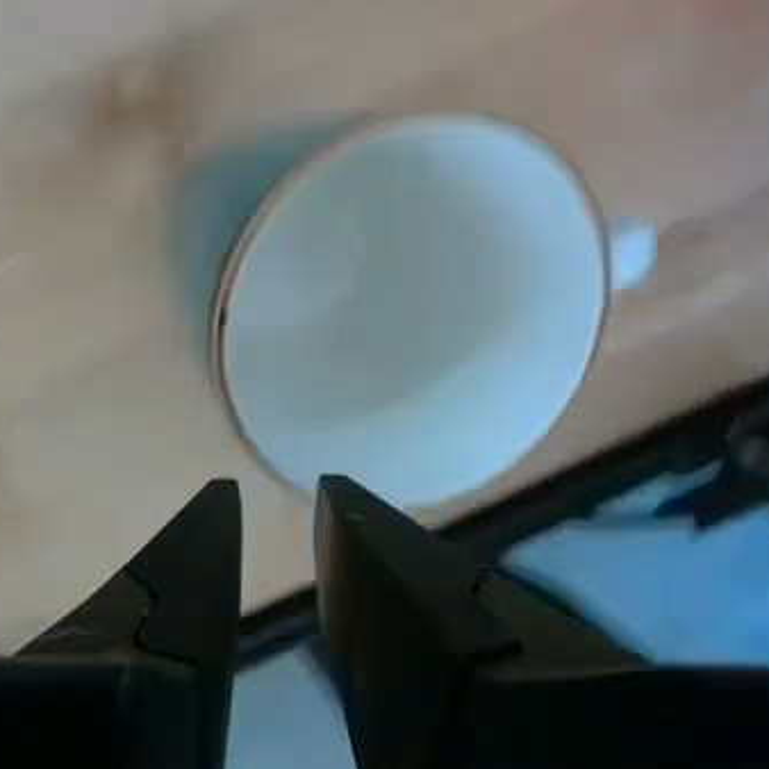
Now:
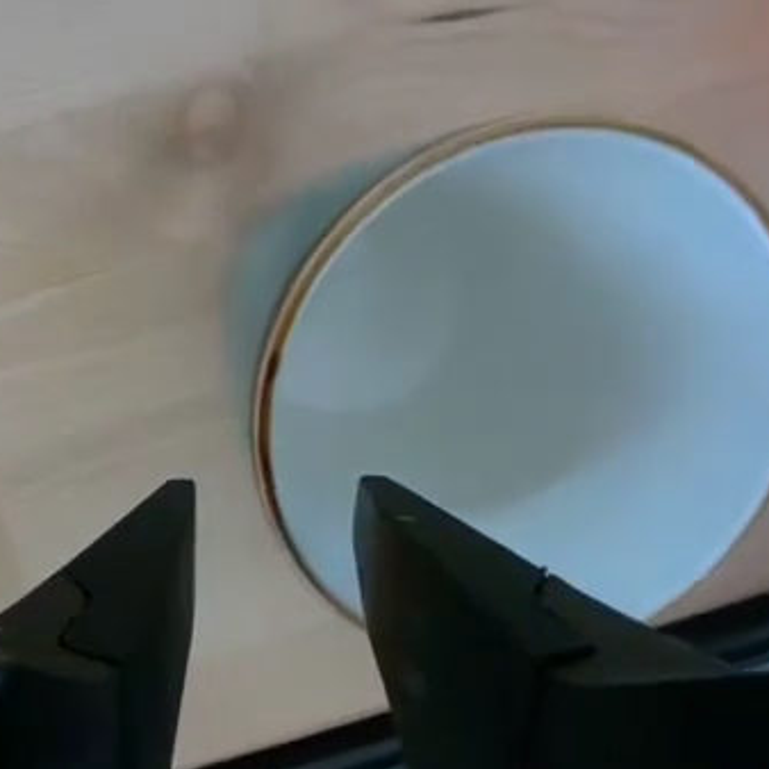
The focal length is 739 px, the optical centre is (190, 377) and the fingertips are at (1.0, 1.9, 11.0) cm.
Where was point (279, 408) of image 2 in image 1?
[230, 349]
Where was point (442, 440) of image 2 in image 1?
[358, 351]
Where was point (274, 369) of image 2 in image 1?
[223, 320]
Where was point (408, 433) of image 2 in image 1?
[332, 348]
